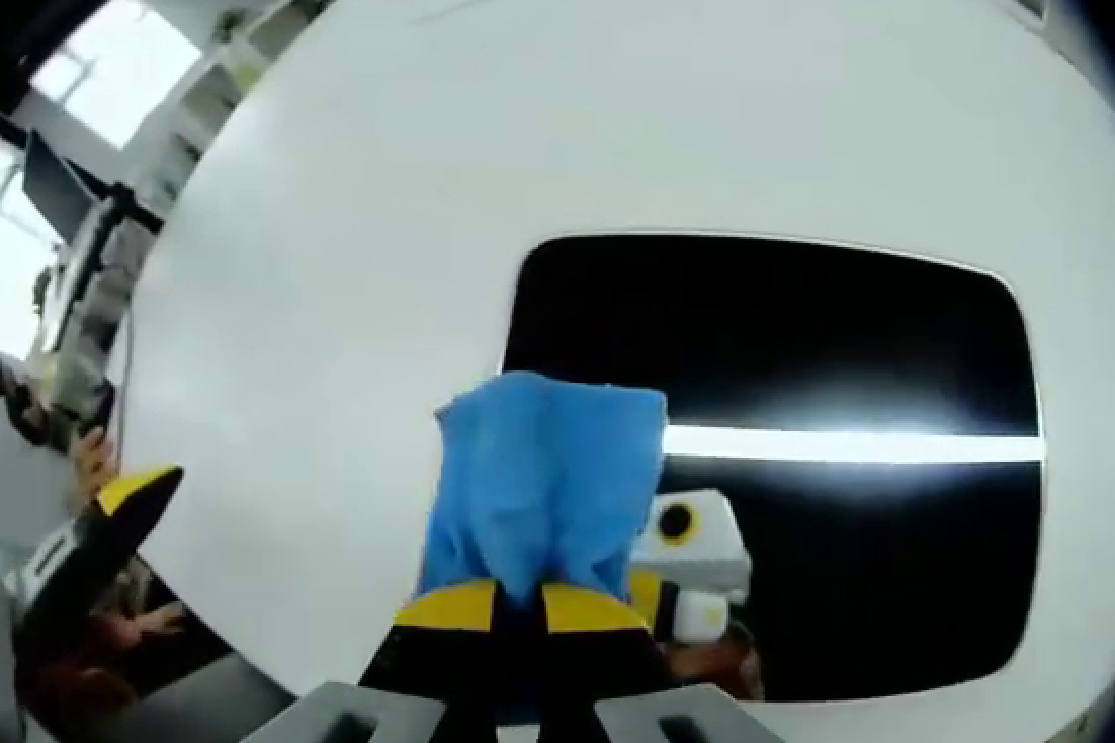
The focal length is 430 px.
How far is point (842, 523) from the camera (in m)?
0.098
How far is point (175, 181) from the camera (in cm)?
301.7
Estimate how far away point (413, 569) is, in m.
0.156
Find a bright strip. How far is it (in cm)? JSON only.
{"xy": [682, 442], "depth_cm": 12.8}
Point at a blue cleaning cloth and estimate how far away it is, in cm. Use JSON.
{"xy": [551, 462], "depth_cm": 11.3}
